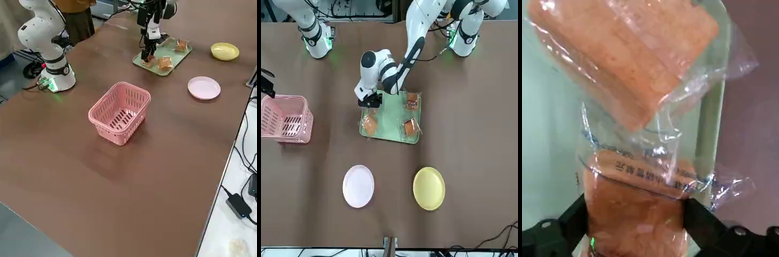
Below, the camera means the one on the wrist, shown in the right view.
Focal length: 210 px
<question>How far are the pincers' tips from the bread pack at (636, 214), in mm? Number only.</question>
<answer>39</answer>
